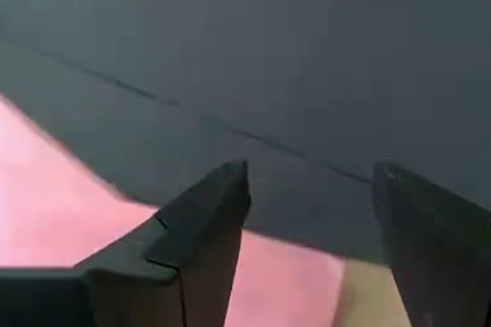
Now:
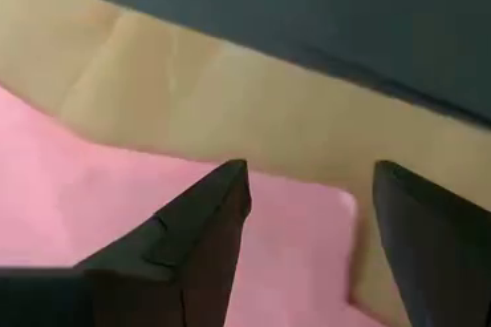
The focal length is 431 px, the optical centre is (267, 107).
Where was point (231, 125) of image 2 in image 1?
hidden
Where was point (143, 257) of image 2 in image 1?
on the gripper
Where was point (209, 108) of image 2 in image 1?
hidden
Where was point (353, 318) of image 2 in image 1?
out of view
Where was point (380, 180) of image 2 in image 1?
on the gripper
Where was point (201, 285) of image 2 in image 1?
on the gripper
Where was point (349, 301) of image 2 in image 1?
out of view
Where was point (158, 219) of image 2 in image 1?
on the gripper
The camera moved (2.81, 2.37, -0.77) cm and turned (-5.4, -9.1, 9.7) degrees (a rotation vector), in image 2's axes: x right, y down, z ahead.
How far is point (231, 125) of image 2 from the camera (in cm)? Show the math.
In image 1: hidden, so can't triangulate
Depth by eye ≈ 15.3 cm
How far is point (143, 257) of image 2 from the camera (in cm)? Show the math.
In image 1: it moves with the camera, so can't triangulate
Depth by eye ≈ 6.0 cm
